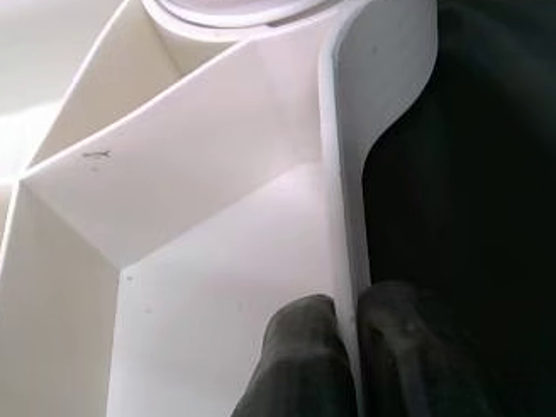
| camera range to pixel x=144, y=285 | 14.8 cm |
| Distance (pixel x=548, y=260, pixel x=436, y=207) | 2.2 cm |
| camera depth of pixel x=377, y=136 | 13.8 cm |
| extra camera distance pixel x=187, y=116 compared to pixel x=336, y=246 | 3.5 cm |
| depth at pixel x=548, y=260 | 11.4 cm |
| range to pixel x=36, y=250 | 13.0 cm |
